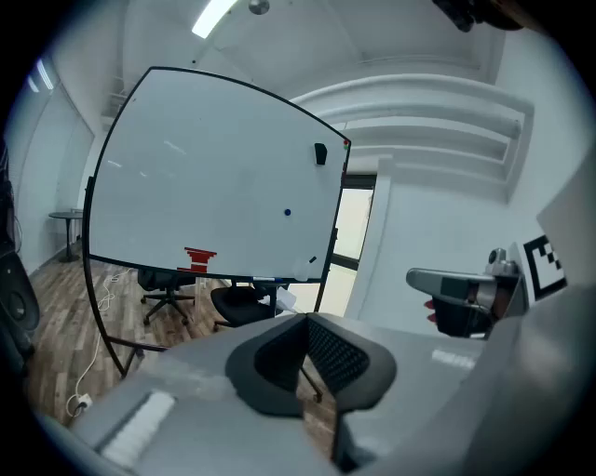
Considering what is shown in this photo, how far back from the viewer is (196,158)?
42.8 cm

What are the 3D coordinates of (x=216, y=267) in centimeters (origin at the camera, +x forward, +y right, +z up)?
(54.1, -35.9, -11.4)

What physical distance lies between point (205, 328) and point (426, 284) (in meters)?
1.810

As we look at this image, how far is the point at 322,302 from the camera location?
161.5 cm

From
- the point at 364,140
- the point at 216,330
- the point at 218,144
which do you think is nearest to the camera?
the point at 218,144

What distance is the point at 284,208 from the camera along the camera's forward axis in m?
0.646

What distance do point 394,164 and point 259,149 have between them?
3.069 ft

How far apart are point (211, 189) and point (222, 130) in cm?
25.5

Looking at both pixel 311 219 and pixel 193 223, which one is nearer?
pixel 193 223

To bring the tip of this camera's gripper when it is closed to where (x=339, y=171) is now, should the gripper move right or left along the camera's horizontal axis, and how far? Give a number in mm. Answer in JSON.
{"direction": "right", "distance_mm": 219}

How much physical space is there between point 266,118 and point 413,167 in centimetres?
98.4

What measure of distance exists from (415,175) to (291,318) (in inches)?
45.85

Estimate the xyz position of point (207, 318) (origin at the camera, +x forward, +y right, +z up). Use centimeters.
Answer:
(133.8, -109.3, -91.0)

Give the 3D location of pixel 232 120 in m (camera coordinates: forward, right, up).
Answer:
(0.453, -0.291, 0.512)

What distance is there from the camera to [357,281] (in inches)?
39.03

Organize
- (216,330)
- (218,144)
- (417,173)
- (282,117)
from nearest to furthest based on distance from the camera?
(218,144) < (282,117) < (417,173) < (216,330)

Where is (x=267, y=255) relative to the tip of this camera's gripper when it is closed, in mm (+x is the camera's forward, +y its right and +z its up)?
(535, -164, -15)

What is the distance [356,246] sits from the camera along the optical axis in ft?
4.465

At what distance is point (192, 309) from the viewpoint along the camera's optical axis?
4.531ft

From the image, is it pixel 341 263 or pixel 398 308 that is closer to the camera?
pixel 398 308

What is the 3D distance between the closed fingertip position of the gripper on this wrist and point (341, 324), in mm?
33

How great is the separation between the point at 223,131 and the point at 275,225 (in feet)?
1.540

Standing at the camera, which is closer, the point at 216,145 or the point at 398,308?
the point at 216,145

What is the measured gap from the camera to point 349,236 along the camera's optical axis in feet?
4.602

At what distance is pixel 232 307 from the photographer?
991mm

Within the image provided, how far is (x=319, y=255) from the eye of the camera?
0.796m

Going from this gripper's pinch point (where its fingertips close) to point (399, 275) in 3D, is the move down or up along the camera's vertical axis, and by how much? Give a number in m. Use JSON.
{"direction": "down", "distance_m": 0.186}
